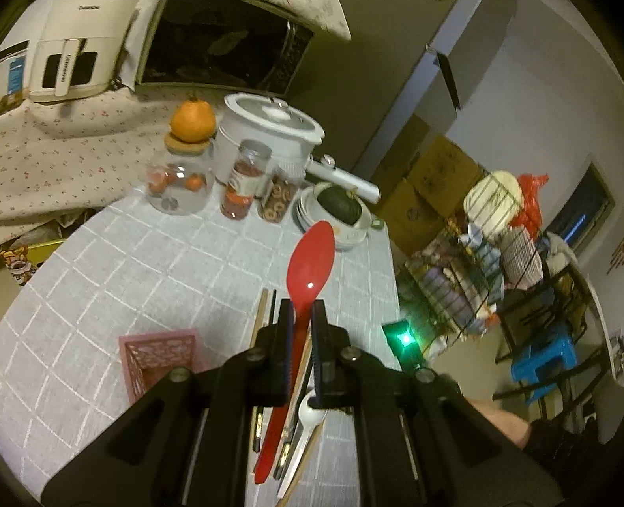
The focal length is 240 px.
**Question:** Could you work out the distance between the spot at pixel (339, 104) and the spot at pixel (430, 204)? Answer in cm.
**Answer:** 62.4 centimeters

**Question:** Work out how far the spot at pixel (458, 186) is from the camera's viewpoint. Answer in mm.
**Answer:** 891 millimeters

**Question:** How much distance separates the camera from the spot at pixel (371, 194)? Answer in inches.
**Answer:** 23.0 inches

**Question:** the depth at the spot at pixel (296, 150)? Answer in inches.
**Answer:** 17.5 inches

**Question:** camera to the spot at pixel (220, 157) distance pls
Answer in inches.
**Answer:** 17.6 inches

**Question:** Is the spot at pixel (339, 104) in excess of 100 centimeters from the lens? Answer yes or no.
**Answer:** No

